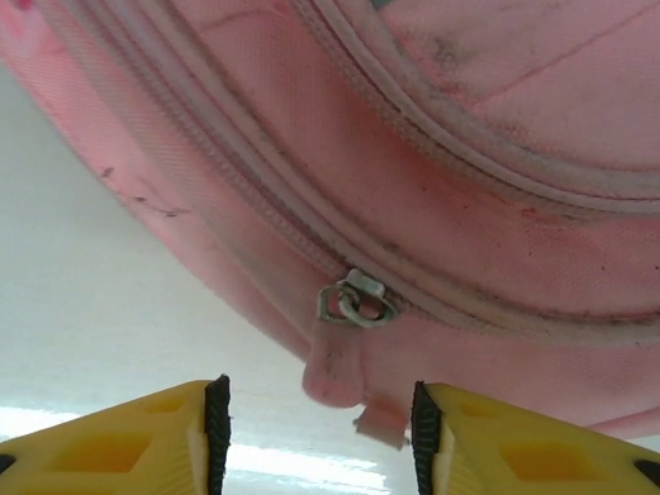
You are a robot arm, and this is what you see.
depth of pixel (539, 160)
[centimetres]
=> Around 9.0 cm
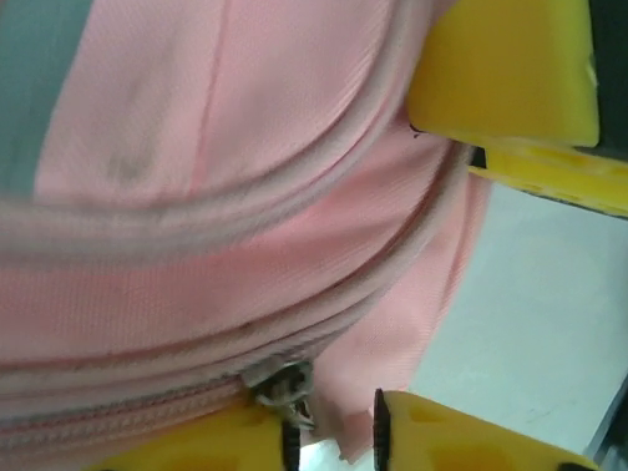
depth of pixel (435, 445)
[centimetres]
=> Around 7.0 cm
